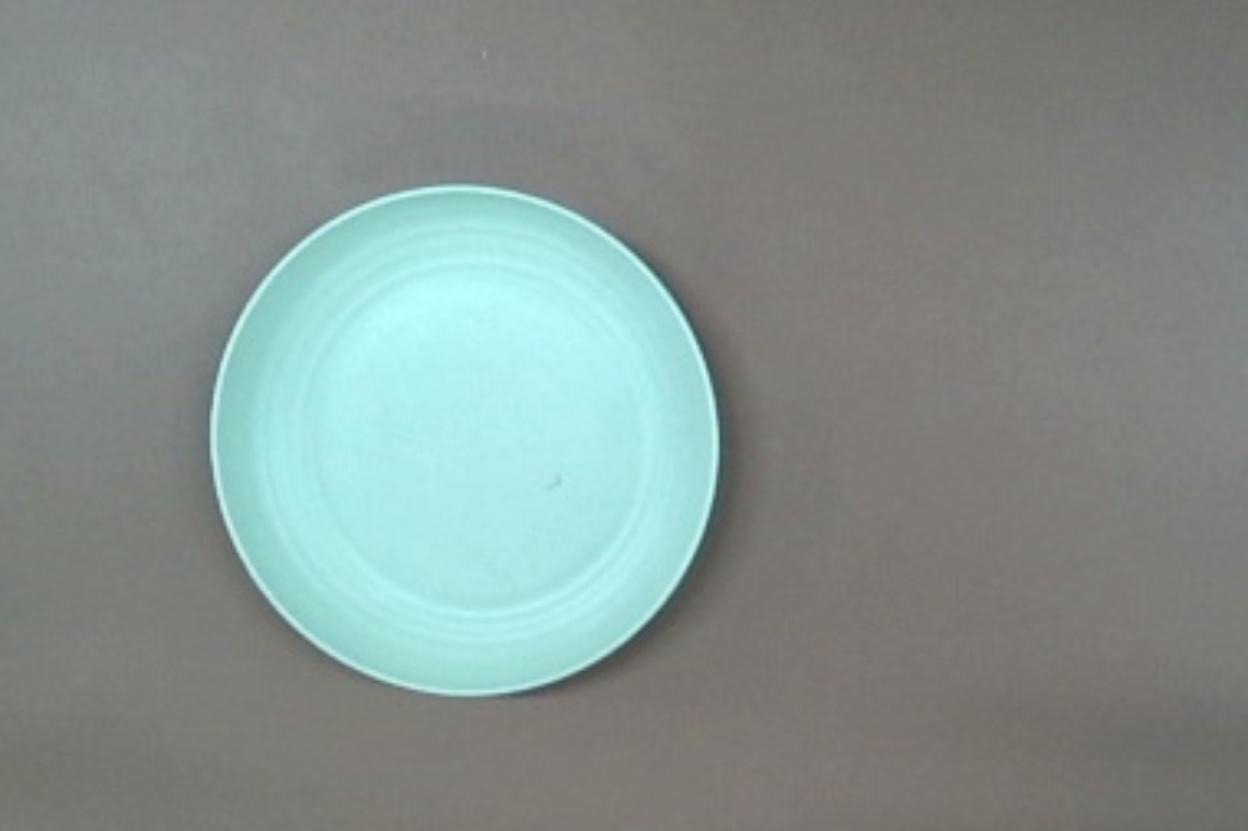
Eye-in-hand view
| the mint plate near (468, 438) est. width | 22.8 cm. |
